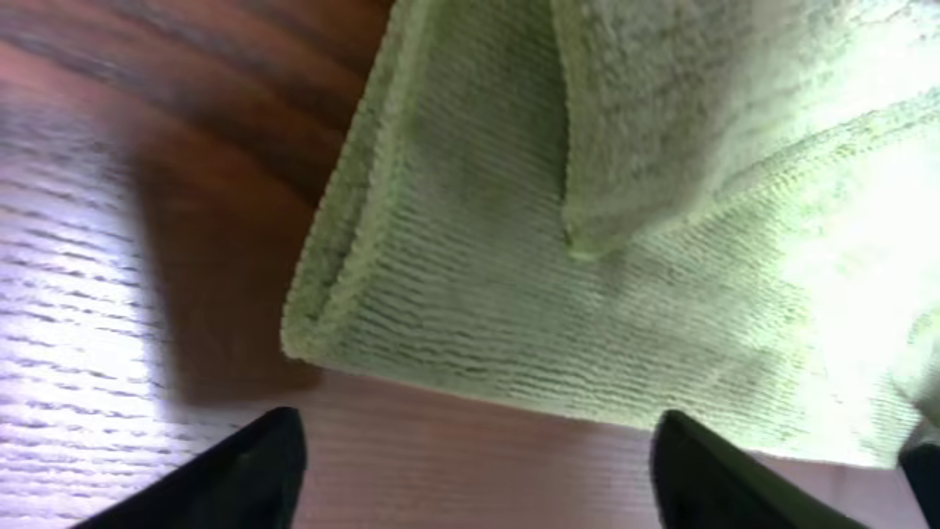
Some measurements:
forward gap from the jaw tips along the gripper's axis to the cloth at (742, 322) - 0.056 metres
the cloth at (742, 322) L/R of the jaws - right
